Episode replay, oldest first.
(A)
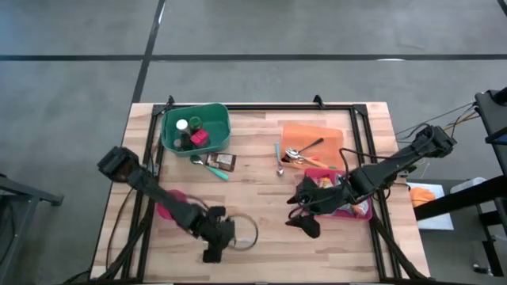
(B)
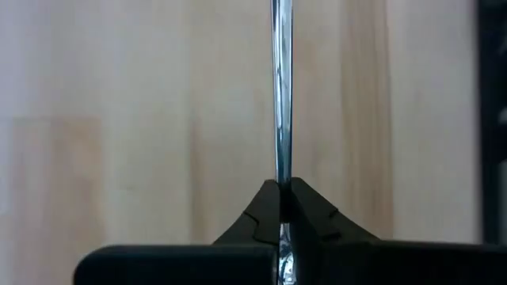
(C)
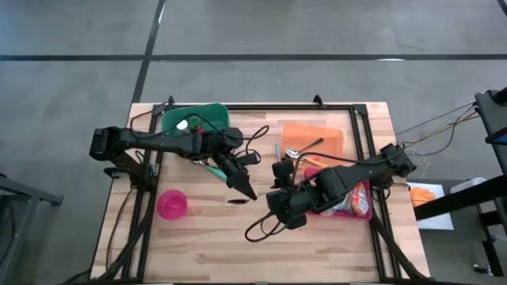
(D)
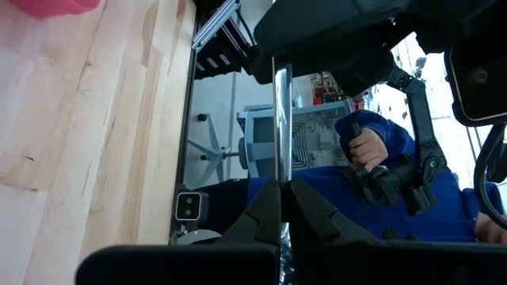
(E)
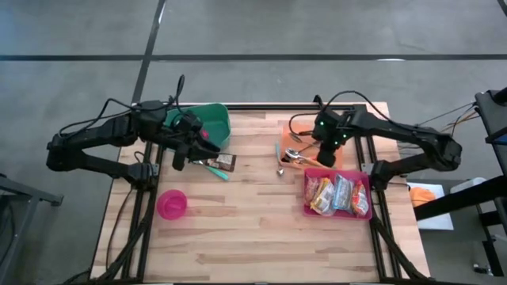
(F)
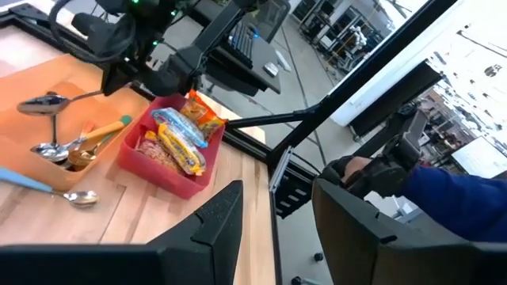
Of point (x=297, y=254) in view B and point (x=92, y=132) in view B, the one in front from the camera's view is point (x=297, y=254) in view B.
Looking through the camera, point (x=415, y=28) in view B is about 158mm away.
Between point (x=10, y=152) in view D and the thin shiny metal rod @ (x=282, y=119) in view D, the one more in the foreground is the thin shiny metal rod @ (x=282, y=119) in view D.
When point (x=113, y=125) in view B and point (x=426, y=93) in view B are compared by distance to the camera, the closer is point (x=113, y=125) in view B.
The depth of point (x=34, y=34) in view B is 126mm.
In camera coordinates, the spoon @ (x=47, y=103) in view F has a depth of 430mm.
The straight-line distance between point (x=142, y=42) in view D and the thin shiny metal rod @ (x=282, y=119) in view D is 376mm.
